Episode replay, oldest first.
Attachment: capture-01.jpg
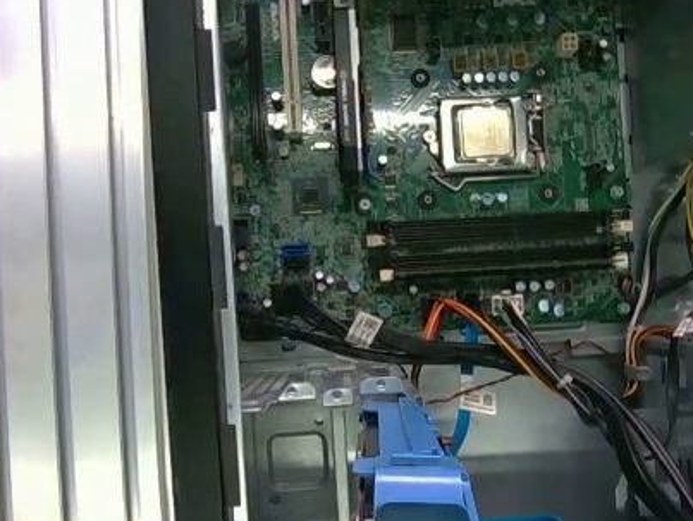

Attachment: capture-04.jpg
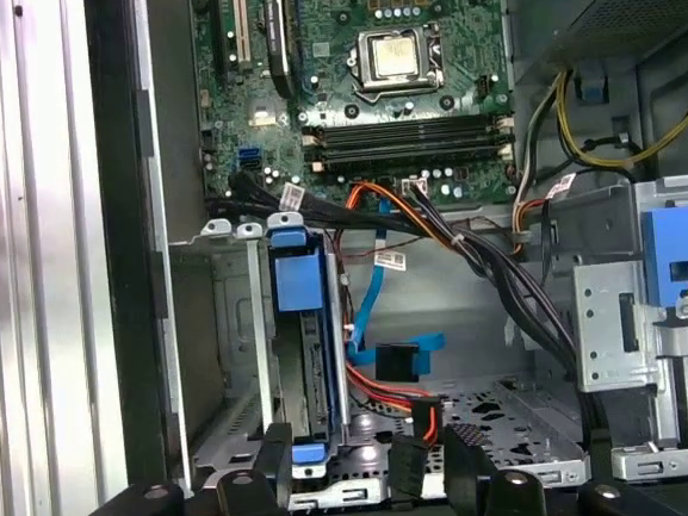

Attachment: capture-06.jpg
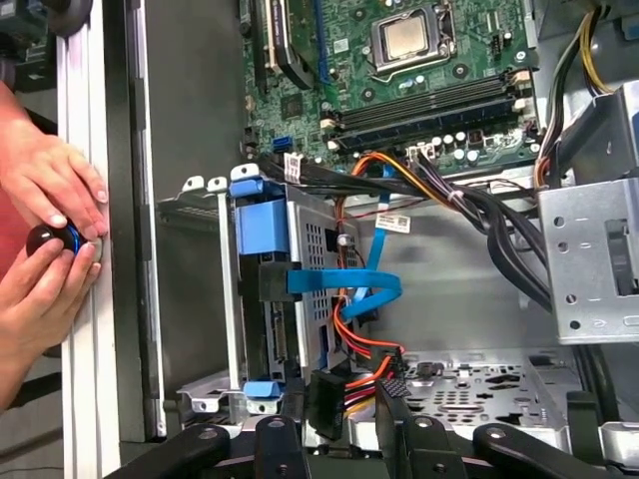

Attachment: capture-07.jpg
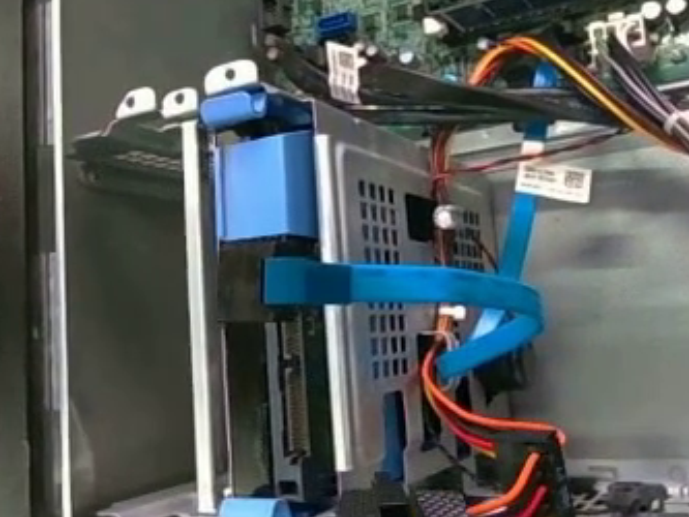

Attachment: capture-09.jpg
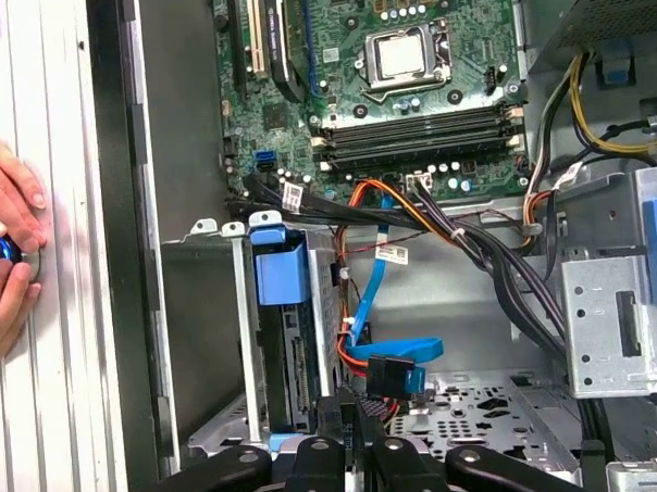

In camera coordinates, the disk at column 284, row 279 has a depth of 222 millimeters.
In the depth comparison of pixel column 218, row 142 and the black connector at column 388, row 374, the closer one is the black connector at column 388, row 374.
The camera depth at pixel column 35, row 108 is 440 millimeters.
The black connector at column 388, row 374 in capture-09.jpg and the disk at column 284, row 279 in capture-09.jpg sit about 72 millimeters from each other.
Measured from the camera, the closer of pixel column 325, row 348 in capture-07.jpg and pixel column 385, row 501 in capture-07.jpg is pixel column 385, row 501 in capture-07.jpg.
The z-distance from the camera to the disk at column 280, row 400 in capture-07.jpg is 218 millimeters.
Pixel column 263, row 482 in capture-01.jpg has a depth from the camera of 424 millimeters.
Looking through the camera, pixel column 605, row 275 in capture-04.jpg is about 229 millimeters away.
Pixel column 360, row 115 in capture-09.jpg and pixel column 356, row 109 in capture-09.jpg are 7 millimeters apart.
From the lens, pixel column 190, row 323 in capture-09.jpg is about 289 millimeters away.
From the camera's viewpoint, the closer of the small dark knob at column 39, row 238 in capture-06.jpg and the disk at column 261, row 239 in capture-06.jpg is the disk.
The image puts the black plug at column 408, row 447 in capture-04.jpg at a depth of 201 millimeters.
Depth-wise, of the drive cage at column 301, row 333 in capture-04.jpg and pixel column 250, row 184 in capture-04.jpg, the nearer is the drive cage at column 301, row 333 in capture-04.jpg.
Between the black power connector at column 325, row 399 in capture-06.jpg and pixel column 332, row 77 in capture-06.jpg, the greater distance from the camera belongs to pixel column 332, row 77 in capture-06.jpg.
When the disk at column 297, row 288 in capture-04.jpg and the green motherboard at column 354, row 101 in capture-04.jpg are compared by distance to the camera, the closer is the disk.
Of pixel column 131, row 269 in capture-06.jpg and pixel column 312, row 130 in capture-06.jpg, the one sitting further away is pixel column 312, row 130 in capture-06.jpg.
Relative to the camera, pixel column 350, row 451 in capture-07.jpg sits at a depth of 215 millimeters.
